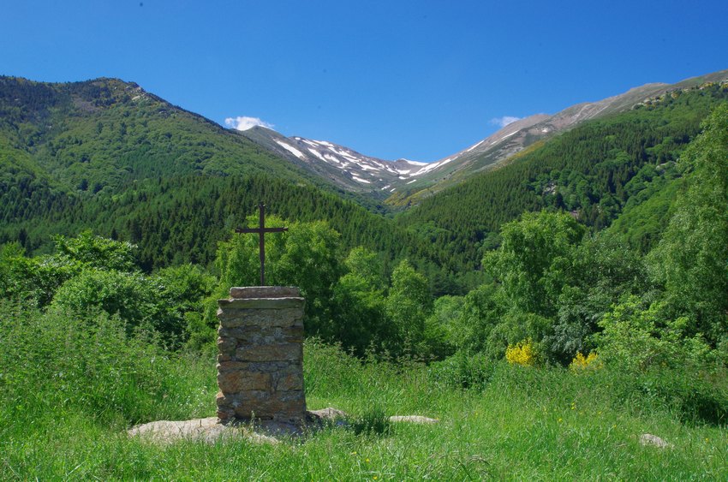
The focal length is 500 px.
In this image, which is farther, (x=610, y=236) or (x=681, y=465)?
(x=610, y=236)

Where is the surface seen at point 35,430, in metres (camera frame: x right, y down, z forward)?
(-3.63, 2.09, 5.56)

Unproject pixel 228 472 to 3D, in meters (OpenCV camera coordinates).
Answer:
(-1.11, 1.89, 4.12)

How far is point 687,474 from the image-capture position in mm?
4750

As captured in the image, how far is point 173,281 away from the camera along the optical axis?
3478cm

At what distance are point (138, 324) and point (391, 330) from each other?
651 inches

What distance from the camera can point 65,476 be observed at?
394 cm

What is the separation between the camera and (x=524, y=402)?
25.3 ft

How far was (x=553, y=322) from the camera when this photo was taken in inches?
1043

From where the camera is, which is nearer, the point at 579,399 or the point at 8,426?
the point at 8,426

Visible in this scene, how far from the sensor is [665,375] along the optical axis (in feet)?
29.1

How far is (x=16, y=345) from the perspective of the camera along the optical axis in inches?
269

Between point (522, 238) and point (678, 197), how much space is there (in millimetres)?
8449

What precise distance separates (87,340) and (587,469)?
6.70 m

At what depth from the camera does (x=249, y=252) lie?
2839 centimetres

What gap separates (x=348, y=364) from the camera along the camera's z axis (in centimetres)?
1062

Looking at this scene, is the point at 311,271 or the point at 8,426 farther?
the point at 311,271

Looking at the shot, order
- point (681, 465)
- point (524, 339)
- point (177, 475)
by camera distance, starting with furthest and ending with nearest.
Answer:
point (524, 339) → point (681, 465) → point (177, 475)

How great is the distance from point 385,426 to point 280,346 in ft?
5.31

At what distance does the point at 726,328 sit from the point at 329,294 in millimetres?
18659

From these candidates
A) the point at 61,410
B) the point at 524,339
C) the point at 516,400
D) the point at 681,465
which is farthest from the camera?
the point at 524,339

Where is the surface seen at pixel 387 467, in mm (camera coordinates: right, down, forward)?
(191, 1833, 4082)

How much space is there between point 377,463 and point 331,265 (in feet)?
83.5
